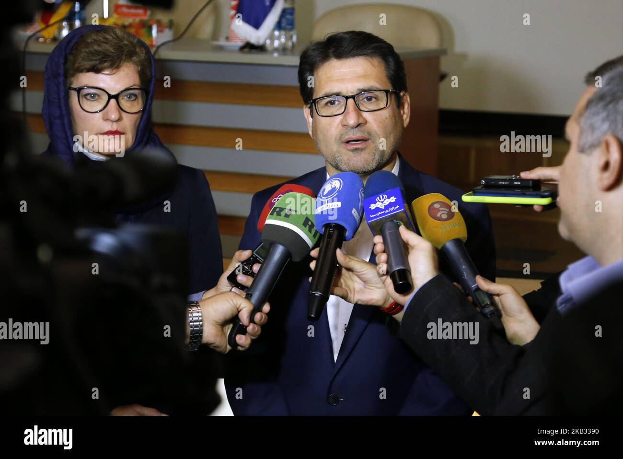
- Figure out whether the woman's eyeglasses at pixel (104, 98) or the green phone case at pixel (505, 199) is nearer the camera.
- Weighing the green phone case at pixel (505, 199) against the woman's eyeglasses at pixel (104, 98) for camera distance, the nearer is the green phone case.
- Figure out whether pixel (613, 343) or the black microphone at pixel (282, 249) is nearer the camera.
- Weighing the black microphone at pixel (282, 249) against pixel (613, 343) for camera distance, the nearer is pixel (613, 343).
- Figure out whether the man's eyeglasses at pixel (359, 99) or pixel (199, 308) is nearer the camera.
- Weighing pixel (199, 308) against the man's eyeglasses at pixel (359, 99) for camera distance, the nearer is pixel (199, 308).
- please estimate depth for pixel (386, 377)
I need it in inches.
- In camera coordinates, pixel (386, 377) has a depth of 70.4 inches.
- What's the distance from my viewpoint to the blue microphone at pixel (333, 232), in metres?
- The blue microphone at pixel (333, 232) is at a depth of 1.624 metres.
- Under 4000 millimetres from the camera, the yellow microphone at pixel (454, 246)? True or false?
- True
